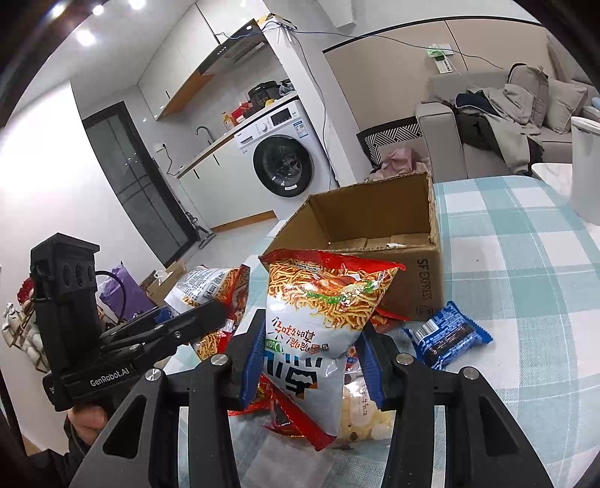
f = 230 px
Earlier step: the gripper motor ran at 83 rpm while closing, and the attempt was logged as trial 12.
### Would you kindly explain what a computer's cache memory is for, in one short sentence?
Cache memory keeps frequently used data close to the processor so it can be reached quickly.

### Camera-to-point x=245, y=137 range?
1.65 metres.

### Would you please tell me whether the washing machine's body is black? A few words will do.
No, it's white.

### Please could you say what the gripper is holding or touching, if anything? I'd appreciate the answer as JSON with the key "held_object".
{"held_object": "a red and white snack packet with noodle-like strands pictured on it"}

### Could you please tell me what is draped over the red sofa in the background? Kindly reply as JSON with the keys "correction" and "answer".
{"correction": "The sofa is grey, not red.", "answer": "Some grey and dark clothing or fabric is draped over it."}

### Is the blue cookie packet seen at x=448, y=336 or is point x=224, y=180 the farther one from the camera?
Point x=224, y=180.

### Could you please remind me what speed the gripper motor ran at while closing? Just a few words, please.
83 rpm

### The open cardboard box seen at x=375, y=229: how much farther than point x=488, y=378?
0.24 metres.

